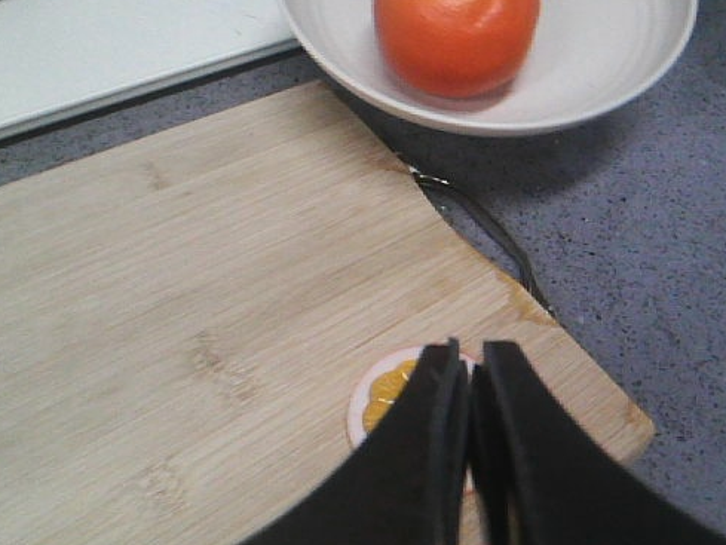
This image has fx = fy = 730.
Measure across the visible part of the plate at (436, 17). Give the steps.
True span ≈ 18.6 cm
Edges: (287, 17), (694, 17)
Span in the image = 694 - 287 = 407 px
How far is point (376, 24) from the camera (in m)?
0.334
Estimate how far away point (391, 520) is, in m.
0.070
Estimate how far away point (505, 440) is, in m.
0.091
